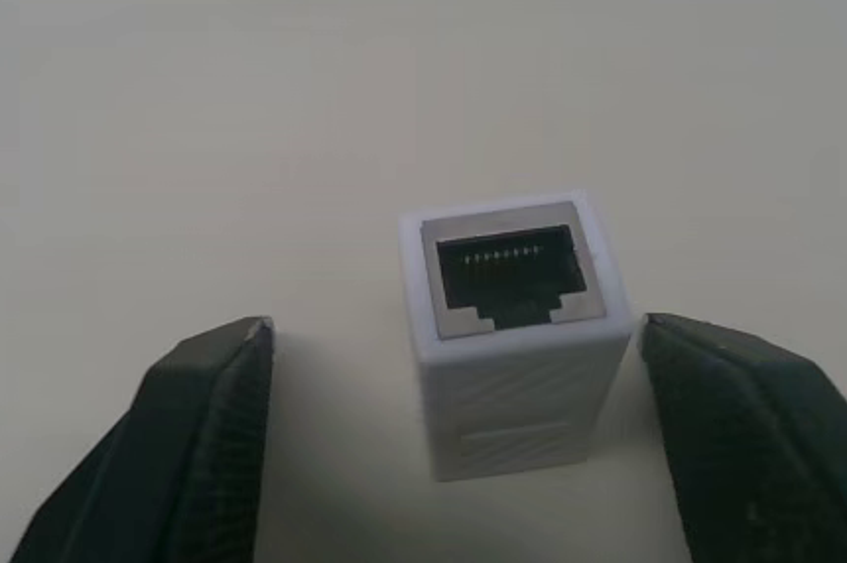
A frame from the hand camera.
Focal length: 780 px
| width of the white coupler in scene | 2 cm |
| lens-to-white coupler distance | 8 cm |
